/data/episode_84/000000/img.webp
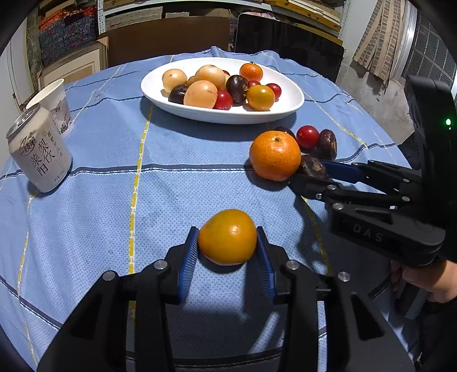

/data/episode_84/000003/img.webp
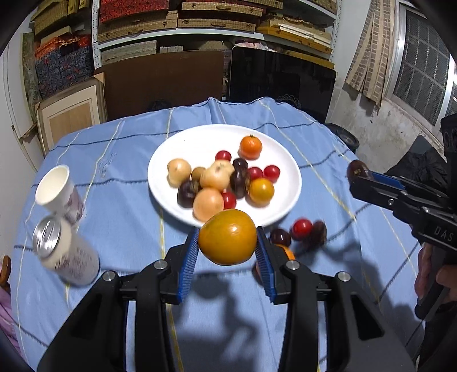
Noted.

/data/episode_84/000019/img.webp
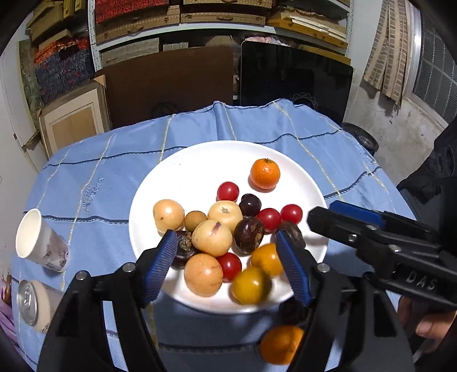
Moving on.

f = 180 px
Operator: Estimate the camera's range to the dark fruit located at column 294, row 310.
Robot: about 5.3 inches
